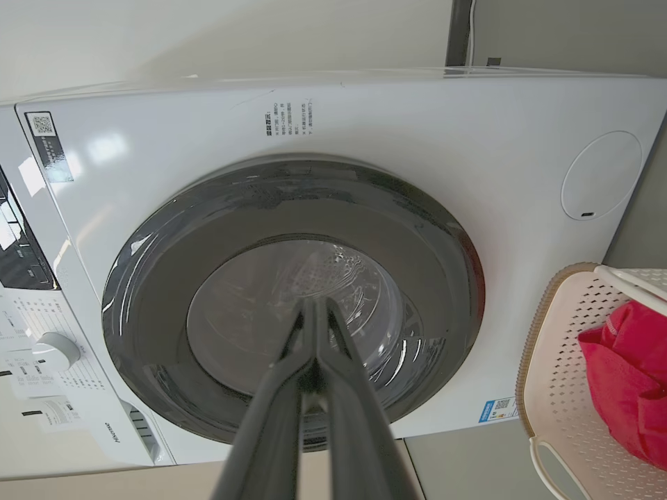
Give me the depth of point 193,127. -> roughly 373mm
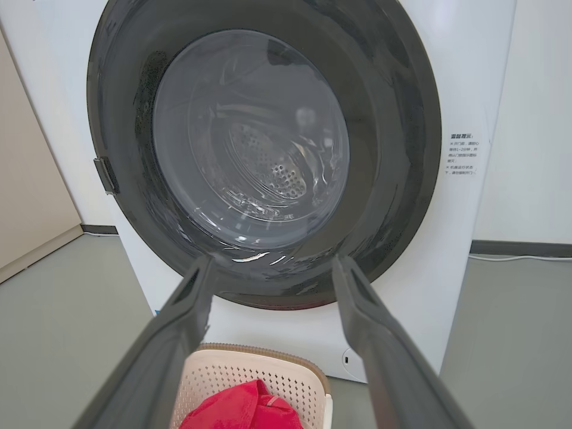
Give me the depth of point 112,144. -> roughly 476mm
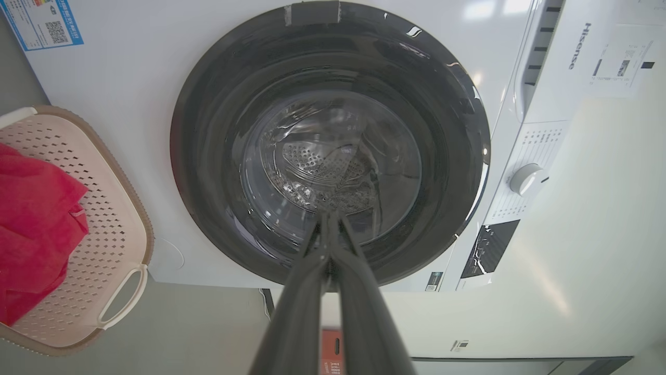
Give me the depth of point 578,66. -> roughly 394mm
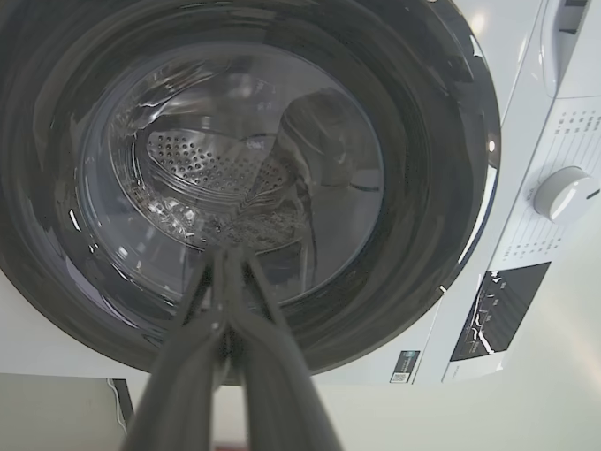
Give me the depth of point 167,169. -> roughly 481mm
